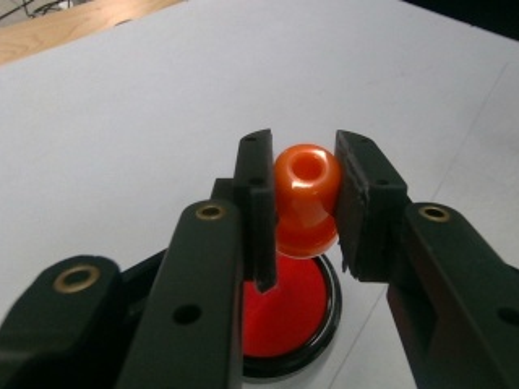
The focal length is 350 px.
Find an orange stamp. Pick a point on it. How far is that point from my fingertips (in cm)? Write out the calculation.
Where the fingertips would meet: at (294, 179), depth ≈ 10.8 cm
Orange stamp: at (307, 198), depth ≈ 9.5 cm
Ahead = object depth − fingertip depth = 9.5 − 10.8 = -1.3 cm
Right of the fingertips ≈ 0.3 cm
Down from the fingertips ≈ 0.6 cm
Distance = √(ahead² + right² + down²) = √((-1.3)² + 0.3² + 0.6²) = 1.5 cm
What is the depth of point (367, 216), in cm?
7.8
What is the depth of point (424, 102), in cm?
28.0
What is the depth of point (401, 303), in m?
0.073
